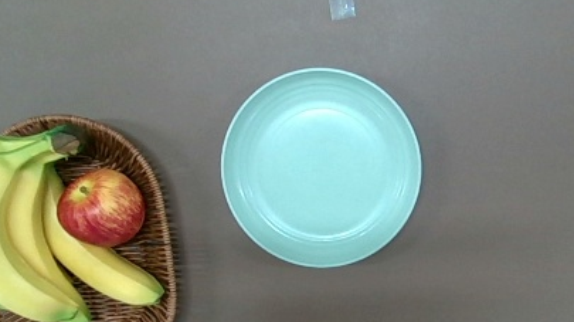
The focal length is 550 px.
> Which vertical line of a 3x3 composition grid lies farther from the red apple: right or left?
right
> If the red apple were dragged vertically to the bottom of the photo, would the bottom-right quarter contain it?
no
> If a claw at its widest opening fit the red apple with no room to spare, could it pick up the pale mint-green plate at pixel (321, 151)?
no
